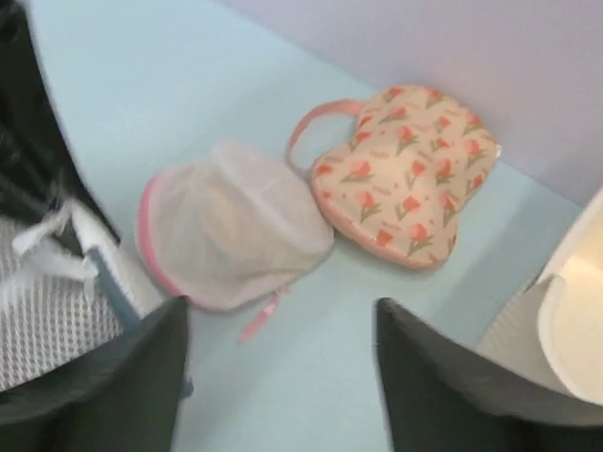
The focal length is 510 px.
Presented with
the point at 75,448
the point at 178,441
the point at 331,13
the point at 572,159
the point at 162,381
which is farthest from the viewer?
the point at 331,13

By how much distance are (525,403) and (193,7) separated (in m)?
0.849

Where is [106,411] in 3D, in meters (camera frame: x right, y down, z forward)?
(-0.031, 0.029, 0.077)

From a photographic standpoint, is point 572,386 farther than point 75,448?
Yes

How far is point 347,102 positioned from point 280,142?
0.129 meters

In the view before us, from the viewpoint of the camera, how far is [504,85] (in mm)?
657

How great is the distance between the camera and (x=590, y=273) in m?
0.600

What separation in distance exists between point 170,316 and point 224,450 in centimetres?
32.3

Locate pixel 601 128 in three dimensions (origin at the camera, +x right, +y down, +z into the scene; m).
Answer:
(0.360, -0.117, 0.621)

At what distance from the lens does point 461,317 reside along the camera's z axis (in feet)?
1.743

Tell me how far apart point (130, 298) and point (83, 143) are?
1.388 ft

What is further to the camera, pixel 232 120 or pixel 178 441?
pixel 232 120

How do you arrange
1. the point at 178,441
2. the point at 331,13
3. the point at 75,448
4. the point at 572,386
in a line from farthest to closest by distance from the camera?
the point at 331,13
the point at 178,441
the point at 572,386
the point at 75,448

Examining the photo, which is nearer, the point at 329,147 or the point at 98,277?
the point at 98,277

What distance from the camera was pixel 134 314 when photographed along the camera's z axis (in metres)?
0.219

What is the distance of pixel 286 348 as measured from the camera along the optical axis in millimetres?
469

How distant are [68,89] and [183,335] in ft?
1.960

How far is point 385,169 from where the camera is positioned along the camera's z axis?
578 mm

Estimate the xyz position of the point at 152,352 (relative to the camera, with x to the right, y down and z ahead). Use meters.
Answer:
(-0.031, 0.027, 0.104)

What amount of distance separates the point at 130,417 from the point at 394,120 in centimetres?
58.3

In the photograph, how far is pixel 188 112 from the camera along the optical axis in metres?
0.649

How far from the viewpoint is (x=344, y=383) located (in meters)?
0.459

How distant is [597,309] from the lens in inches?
22.44
